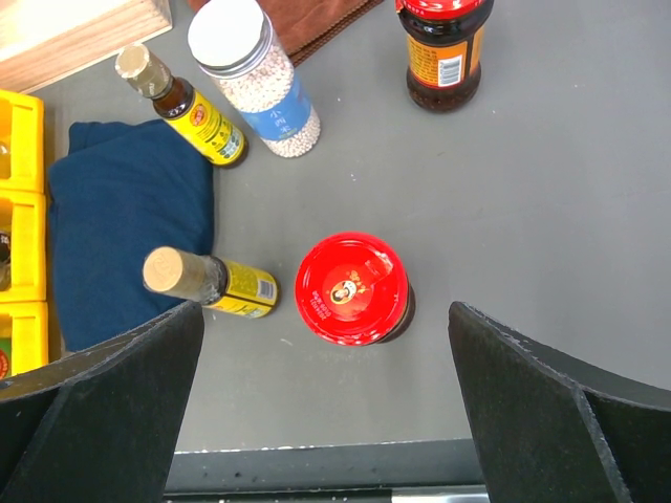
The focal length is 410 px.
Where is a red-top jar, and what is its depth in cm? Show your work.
Position in the image: (354, 298)
Edge pixels: (343, 233), (363, 345)
Apparent span = √((363 − 343)² + (345 − 233)²) = 114 px
Real span ≈ 6.6 cm
Distance = focal length × real span / apparent span = 410 × 6.6 / 114 = 23.7 cm
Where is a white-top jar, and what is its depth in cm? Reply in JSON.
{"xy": [236, 47], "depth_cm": 27.3}
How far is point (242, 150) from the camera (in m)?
0.414
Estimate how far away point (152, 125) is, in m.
0.430
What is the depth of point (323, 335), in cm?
23.6
